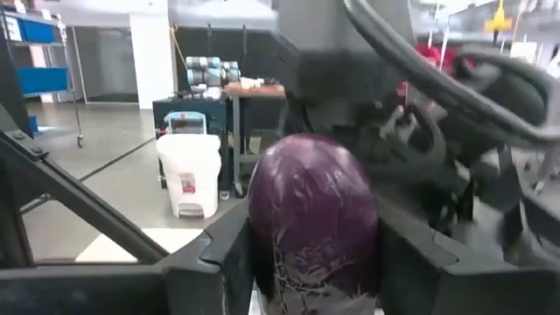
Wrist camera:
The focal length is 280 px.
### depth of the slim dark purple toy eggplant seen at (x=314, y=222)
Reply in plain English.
It's 7.6 cm away.

